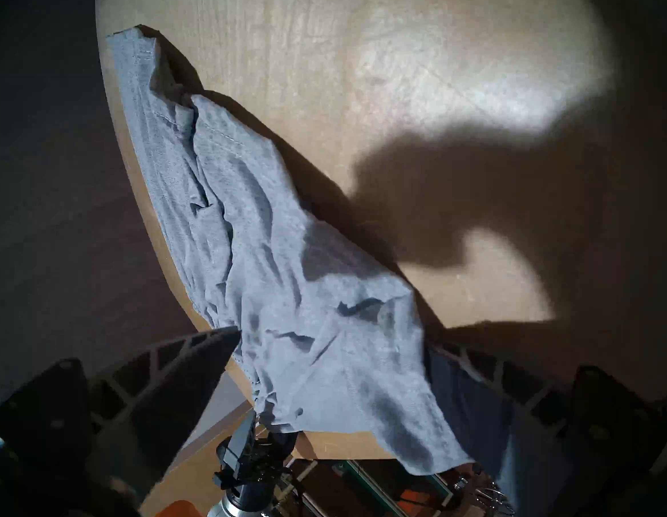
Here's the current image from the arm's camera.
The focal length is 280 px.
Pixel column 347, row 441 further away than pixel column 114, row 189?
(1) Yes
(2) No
2
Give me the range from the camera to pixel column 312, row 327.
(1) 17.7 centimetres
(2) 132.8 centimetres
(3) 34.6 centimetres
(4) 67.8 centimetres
1
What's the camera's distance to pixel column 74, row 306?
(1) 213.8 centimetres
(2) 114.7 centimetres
2
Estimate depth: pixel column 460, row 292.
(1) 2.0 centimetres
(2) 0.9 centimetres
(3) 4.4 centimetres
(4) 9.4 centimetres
4
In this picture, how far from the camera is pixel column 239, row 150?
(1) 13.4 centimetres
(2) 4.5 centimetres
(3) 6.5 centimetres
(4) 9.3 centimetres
1
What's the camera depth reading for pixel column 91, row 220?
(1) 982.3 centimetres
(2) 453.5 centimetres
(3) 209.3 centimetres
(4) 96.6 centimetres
4
